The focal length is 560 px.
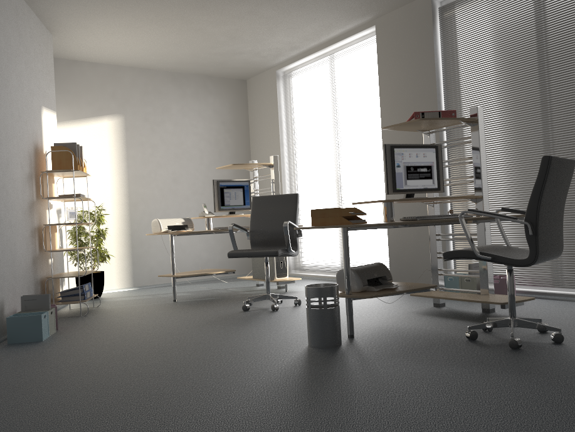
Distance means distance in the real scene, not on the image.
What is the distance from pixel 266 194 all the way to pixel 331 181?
142 cm

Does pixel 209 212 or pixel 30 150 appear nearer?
pixel 30 150

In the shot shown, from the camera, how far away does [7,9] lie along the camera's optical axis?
472cm

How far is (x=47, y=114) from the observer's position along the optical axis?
5.79 metres

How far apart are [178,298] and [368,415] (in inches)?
167

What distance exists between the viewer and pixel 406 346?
329cm

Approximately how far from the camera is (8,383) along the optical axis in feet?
9.61

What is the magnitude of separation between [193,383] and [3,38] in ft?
11.5

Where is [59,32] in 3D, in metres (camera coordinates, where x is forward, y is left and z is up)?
(6.10, 2.51, 2.01)

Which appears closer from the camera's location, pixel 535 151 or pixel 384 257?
pixel 535 151

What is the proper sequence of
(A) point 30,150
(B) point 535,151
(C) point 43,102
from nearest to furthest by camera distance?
(B) point 535,151 < (A) point 30,150 < (C) point 43,102

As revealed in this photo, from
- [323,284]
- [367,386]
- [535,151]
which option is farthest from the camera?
[535,151]

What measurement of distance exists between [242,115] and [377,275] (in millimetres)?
5199

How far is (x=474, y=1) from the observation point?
17.3 ft

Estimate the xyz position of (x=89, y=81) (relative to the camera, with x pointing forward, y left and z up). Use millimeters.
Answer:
(7172, 2562, 1739)

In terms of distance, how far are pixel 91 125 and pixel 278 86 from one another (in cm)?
261

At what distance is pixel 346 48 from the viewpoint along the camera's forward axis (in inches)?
268

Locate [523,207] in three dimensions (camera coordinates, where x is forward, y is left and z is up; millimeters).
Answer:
(4958, -2095, 75)

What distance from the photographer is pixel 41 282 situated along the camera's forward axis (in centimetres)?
528

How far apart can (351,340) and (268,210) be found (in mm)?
2134

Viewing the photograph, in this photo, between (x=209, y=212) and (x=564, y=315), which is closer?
(x=564, y=315)

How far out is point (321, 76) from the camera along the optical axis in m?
7.36

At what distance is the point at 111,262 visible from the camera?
724cm
